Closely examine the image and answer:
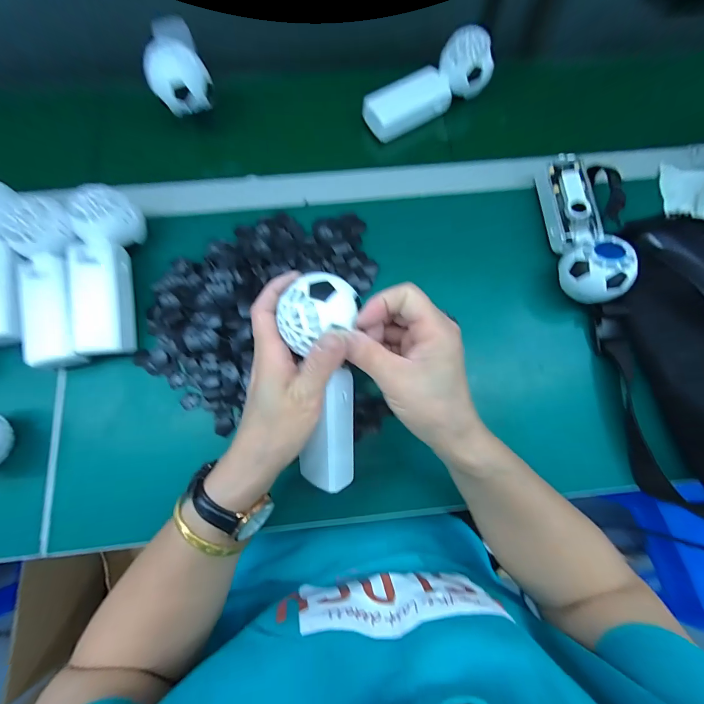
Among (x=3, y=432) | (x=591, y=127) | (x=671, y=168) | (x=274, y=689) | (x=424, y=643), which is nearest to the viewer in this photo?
(x=274, y=689)

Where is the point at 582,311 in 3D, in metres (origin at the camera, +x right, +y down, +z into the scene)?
(0.250, -0.044, 0.348)

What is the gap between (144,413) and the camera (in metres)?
0.325

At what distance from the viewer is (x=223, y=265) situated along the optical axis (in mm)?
340

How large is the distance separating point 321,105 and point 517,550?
2.195ft

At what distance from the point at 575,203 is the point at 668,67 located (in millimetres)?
651

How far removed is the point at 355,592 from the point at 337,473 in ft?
0.269

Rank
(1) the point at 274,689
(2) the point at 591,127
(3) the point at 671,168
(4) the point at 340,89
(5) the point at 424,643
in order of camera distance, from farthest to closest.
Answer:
(2) the point at 591,127 > (4) the point at 340,89 > (3) the point at 671,168 > (5) the point at 424,643 > (1) the point at 274,689

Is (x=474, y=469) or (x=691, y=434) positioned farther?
(x=691, y=434)

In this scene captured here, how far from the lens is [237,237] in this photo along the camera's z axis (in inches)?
14.28

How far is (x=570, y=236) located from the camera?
34.5cm

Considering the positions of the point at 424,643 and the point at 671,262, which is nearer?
the point at 424,643

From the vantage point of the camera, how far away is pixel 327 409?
0.242 metres

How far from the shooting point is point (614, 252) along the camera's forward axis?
1.004 ft

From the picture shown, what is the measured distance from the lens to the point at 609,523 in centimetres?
69.1

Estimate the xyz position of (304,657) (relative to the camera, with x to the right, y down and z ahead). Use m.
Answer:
(-0.027, 0.173, 0.182)

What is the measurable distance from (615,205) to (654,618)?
0.383 meters

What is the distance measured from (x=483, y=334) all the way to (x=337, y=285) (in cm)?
20.8

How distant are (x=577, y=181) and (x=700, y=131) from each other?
1.800 feet

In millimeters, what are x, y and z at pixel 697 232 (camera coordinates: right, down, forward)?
(336, -116, 312)

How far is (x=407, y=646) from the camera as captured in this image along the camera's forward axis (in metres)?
0.195

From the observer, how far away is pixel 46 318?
32.5cm

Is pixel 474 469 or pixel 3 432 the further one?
pixel 3 432
